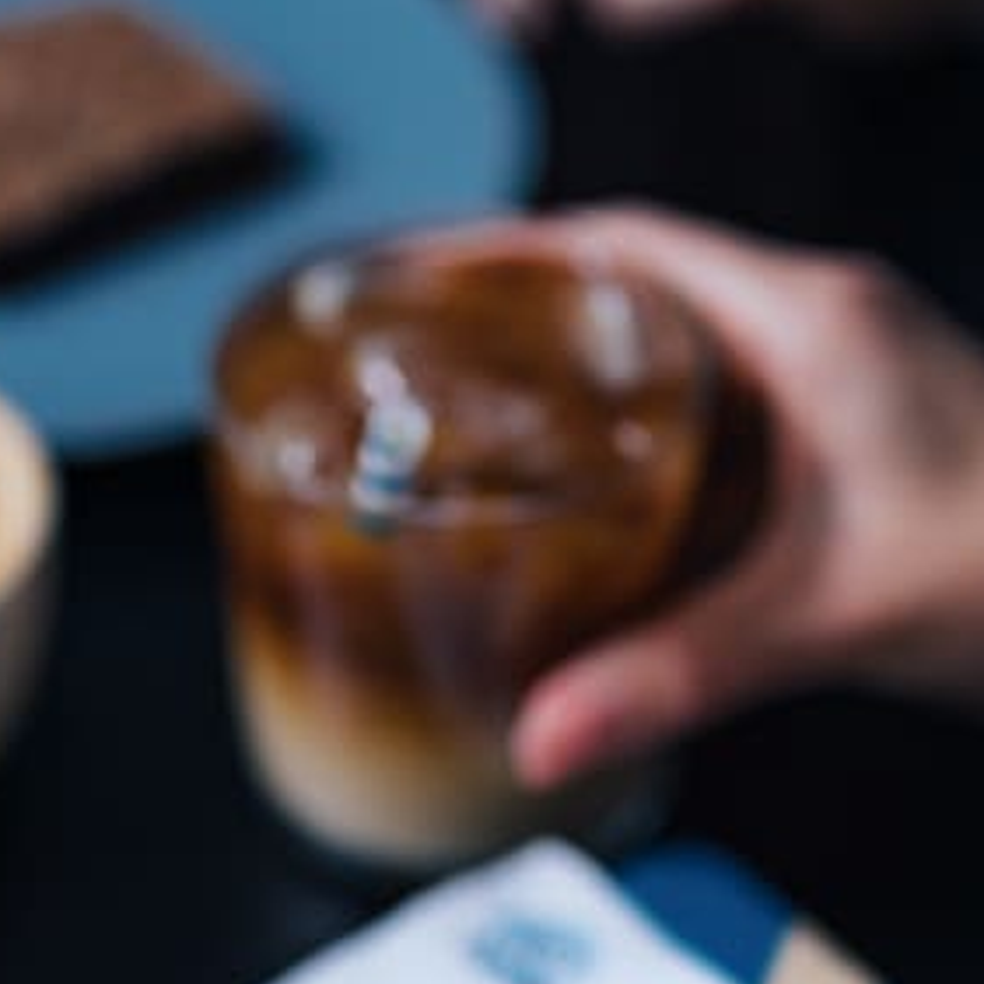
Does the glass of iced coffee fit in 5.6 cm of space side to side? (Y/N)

N

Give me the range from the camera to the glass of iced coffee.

~77.1 cm

